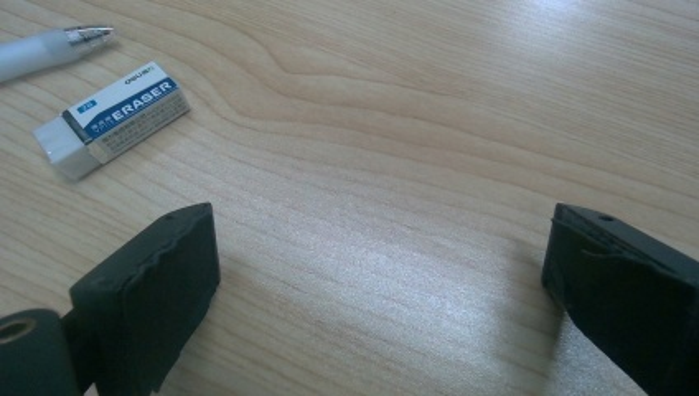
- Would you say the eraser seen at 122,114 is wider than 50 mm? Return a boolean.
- False
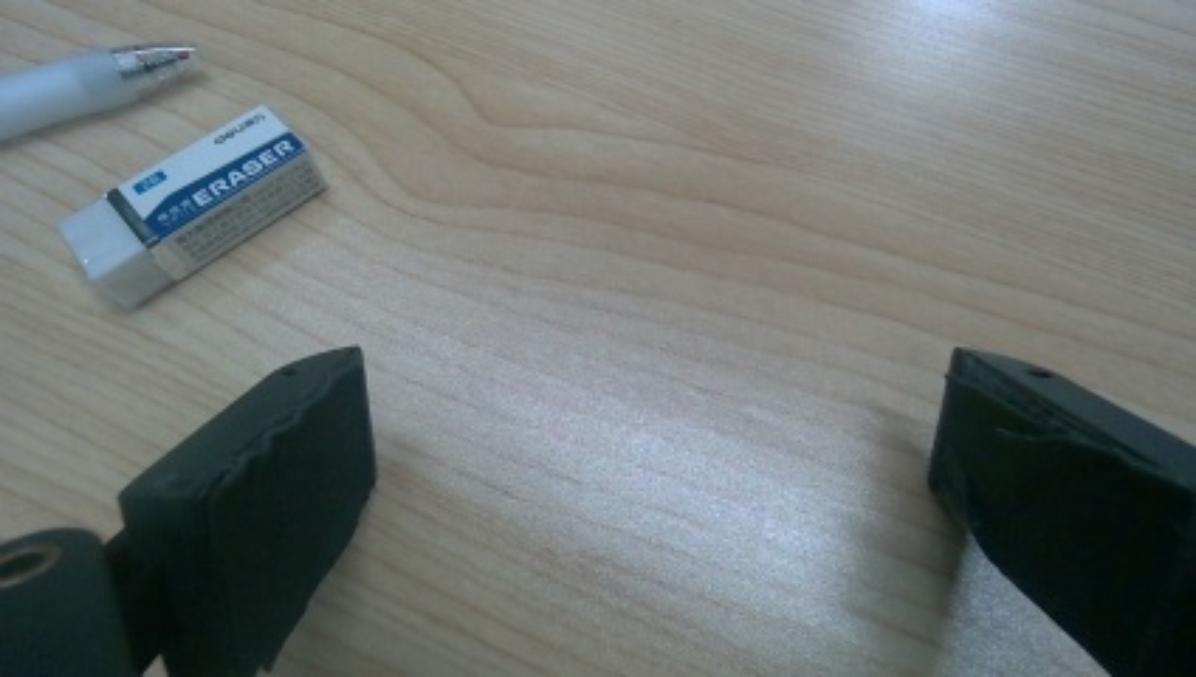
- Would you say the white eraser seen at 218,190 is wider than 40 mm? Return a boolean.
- False
